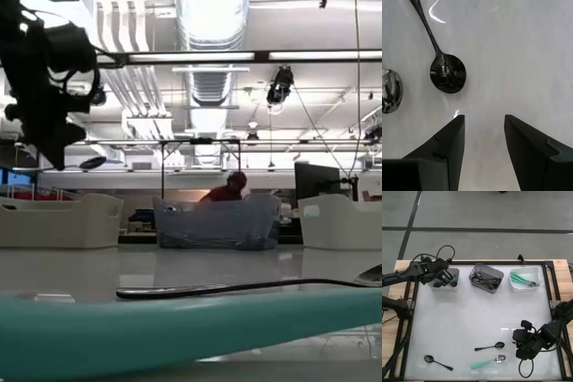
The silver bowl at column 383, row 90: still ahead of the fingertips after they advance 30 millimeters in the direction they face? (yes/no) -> yes
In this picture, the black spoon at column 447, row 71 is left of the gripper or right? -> Left!
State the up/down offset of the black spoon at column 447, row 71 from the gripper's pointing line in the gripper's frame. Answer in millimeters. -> Jog 17 millimeters up.
